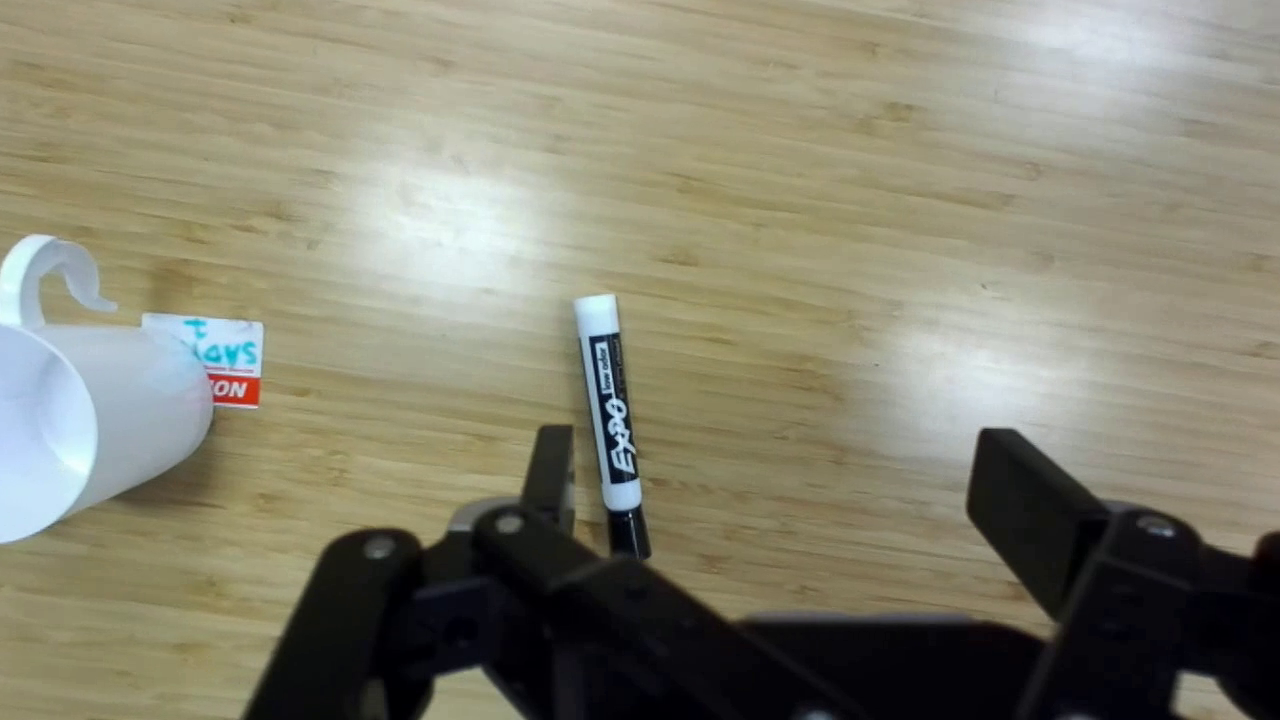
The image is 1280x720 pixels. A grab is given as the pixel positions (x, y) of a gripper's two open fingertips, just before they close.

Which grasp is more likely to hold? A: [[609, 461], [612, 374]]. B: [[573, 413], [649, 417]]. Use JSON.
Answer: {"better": "B", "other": "too_narrow"}

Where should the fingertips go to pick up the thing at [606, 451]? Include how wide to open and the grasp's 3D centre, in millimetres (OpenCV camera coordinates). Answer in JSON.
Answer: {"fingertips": [[567, 424], [654, 411]], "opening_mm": 38, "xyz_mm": [-12, 24, 315]}

